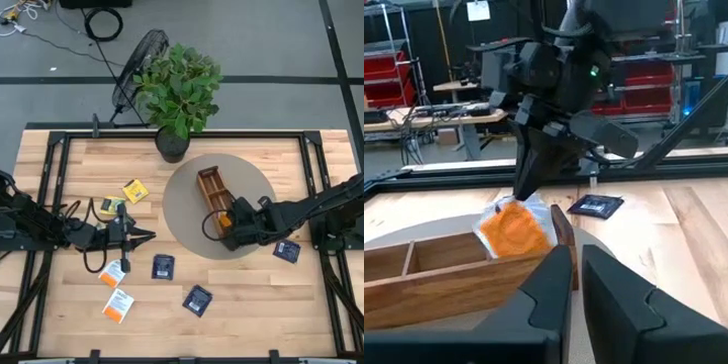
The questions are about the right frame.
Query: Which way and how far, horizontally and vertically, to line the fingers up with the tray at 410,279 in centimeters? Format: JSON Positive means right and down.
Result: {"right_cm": -12.9, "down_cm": 11.6}
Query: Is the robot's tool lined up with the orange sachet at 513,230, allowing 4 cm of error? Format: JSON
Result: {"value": false}
